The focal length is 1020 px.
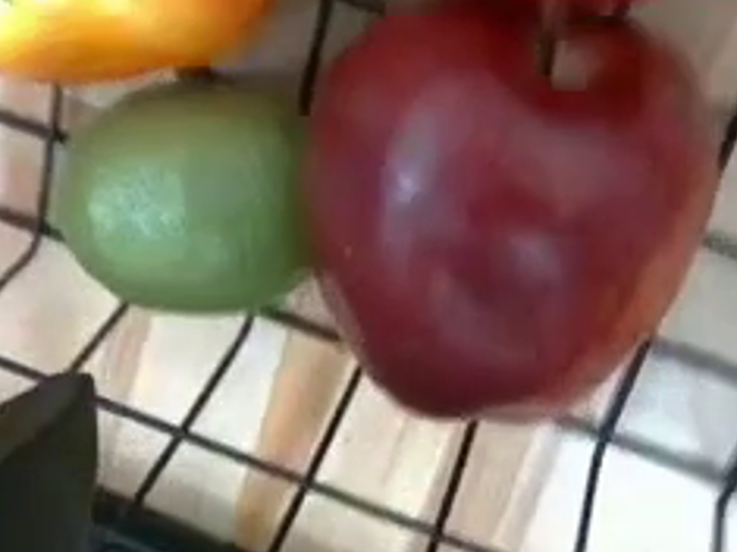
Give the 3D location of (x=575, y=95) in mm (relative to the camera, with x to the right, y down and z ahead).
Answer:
(31, -27, 153)

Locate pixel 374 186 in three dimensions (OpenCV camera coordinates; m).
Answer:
(0.001, -0.014, 0.156)

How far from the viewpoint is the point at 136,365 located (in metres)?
0.254

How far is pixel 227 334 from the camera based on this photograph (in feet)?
0.799

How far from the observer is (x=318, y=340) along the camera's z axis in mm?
238

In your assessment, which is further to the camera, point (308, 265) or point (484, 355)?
point (308, 265)

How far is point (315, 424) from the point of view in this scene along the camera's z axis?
9.75 inches

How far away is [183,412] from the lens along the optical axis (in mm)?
255

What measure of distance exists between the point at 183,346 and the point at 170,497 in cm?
4.5

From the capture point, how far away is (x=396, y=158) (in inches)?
6.05

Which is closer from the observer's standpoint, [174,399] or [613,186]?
[613,186]

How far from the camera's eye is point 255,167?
0.600 feet

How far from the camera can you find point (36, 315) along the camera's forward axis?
0.839ft

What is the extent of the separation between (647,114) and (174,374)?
0.141 m

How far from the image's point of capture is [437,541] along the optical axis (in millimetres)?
242

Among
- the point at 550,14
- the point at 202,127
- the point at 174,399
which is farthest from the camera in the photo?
the point at 174,399

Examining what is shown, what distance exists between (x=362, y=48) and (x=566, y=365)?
2.35 inches

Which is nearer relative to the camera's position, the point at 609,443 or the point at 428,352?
the point at 428,352

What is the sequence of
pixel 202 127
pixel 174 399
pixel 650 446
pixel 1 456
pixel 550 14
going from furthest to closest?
pixel 174 399, pixel 650 446, pixel 202 127, pixel 550 14, pixel 1 456

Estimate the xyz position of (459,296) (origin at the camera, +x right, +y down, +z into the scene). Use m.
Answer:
(0.014, 0.003, 0.156)

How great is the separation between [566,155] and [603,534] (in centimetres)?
12.1

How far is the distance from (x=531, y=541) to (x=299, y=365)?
6.9 centimetres

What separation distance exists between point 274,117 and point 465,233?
5.3 cm
